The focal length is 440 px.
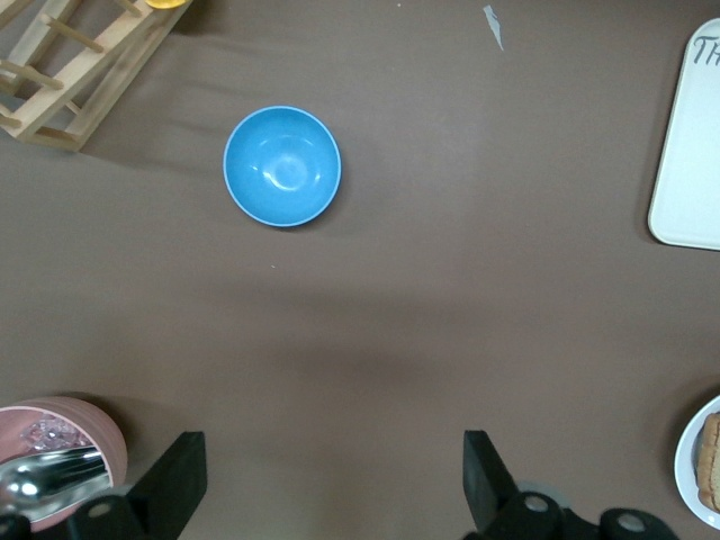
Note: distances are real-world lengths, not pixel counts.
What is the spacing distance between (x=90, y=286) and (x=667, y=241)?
76.2cm

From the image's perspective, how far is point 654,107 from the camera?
1.751 ft

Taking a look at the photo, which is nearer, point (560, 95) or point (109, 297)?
point (560, 95)

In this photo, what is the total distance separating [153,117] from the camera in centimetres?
54.6

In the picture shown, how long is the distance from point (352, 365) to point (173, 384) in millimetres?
251

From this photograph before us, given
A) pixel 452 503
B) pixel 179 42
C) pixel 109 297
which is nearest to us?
pixel 179 42

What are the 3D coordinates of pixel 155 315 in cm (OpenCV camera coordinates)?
(-28.2, 5.5, 58.7)

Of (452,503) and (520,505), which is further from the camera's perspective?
(452,503)

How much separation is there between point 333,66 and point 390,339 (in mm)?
354

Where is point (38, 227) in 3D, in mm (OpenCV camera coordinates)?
(-430, -63, 571)

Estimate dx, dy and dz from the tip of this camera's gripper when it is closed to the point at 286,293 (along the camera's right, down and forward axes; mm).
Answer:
(-93, -38, 415)

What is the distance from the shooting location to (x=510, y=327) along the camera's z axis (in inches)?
22.90

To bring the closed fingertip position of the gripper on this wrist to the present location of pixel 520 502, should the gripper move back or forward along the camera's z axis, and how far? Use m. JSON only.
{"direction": "back", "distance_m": 0.060}

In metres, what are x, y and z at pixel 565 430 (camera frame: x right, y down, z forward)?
(0.281, 0.217, 0.604)

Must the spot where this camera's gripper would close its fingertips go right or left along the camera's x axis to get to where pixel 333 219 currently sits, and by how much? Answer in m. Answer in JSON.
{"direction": "left", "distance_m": 0.029}

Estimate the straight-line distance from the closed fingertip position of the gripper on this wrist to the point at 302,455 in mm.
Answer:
498

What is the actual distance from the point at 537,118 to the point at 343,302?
1.105ft

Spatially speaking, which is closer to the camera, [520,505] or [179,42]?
[520,505]

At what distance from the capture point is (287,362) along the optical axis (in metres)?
0.595

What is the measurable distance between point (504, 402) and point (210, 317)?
16.42 inches

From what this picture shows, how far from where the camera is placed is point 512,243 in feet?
1.849

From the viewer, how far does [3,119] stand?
44.7cm

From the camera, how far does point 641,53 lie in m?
0.524

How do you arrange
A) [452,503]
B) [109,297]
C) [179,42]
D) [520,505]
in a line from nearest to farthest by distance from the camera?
[520,505] < [179,42] < [109,297] < [452,503]

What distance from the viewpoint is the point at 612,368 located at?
0.589 meters

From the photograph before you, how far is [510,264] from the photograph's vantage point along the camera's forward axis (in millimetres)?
568

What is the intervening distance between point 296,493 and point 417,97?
22.33 inches
